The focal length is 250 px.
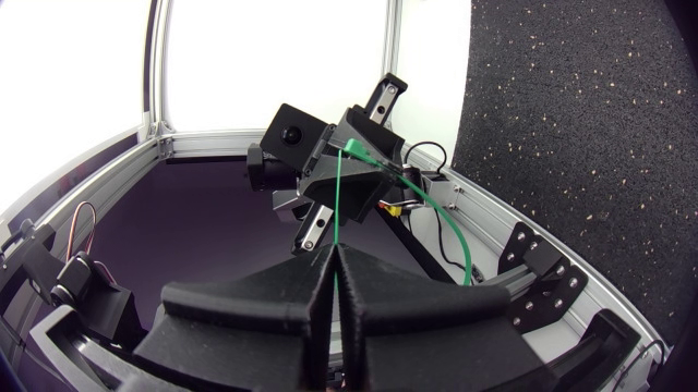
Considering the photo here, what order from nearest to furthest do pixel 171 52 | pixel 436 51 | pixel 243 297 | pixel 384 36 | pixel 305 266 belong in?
1. pixel 243 297
2. pixel 305 266
3. pixel 436 51
4. pixel 171 52
5. pixel 384 36

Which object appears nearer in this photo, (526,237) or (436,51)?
(526,237)

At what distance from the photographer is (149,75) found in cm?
54.0

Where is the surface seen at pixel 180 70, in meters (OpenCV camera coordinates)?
(-0.496, -0.357, 0.602)

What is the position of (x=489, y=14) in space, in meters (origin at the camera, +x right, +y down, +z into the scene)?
(0.291, -0.328, 0.329)

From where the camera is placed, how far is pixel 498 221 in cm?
35.4

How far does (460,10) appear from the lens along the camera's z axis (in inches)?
16.24

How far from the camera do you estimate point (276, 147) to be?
0.703 ft

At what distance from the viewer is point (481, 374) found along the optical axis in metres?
0.024

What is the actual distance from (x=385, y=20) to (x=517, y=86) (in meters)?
0.562

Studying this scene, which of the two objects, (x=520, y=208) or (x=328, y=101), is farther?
(x=328, y=101)

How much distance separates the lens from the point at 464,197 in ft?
1.444

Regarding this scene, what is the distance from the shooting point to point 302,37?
669 mm

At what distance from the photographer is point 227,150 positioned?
711mm

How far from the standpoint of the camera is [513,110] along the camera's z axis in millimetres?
331

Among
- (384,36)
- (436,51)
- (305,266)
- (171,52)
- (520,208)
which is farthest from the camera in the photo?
(384,36)

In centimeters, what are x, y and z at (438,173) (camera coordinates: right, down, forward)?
(21.0, -2.1, 49.2)

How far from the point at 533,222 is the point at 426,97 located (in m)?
0.420

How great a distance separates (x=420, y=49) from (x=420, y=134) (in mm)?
246

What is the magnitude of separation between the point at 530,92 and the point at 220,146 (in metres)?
0.787

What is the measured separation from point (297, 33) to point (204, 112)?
15.08 inches

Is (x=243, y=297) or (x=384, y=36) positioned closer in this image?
(x=243, y=297)

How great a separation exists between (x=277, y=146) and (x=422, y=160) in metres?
0.447
